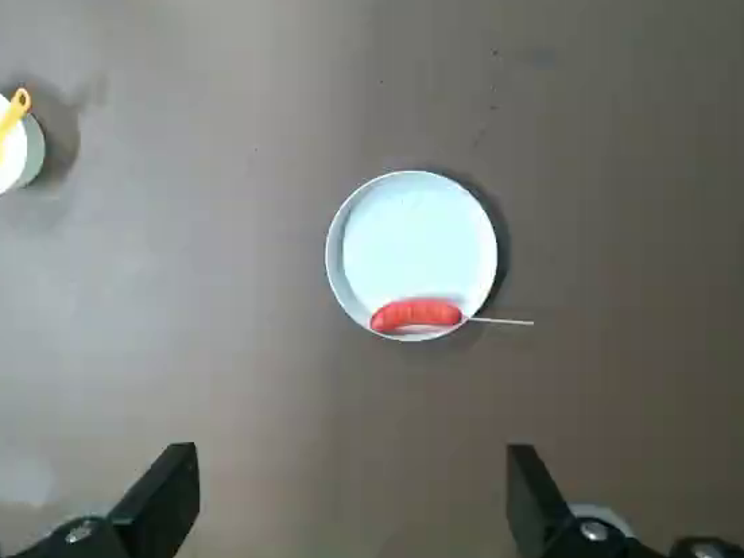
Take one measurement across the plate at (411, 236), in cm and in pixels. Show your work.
Real size ~ 18.2 cm
Edges: (326, 257), (494, 238)
Size in pixels = sqrt((494 - 326)**2 + (257 - 238)**2) = 169 px
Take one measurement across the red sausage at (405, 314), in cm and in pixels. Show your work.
Real size ~ 9.2 cm
Edges: (373, 318), (458, 309)
Size in pixels = sqrt((458 - 373)**2 + (318 - 309)**2) = 85 px
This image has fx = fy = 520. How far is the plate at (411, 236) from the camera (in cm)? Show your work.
Depth = focal length * real size / size in pixels = 520 * 18.2 / 169 = 56.0 cm
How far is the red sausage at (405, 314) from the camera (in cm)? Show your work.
Depth = focal length * real size / size in pixels = 520 * 9.2 / 85 = 56.3 cm
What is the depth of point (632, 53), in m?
0.535
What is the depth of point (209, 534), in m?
0.638
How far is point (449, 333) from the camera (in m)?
0.586
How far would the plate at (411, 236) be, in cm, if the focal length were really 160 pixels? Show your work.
Depth = focal length * real size / size in pixels = 160 * 18.2 / 169 = 17.2 cm
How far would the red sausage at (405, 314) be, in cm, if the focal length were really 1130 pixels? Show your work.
Depth = focal length * real size / size in pixels = 1130 * 9.2 / 85 = 122.3 cm
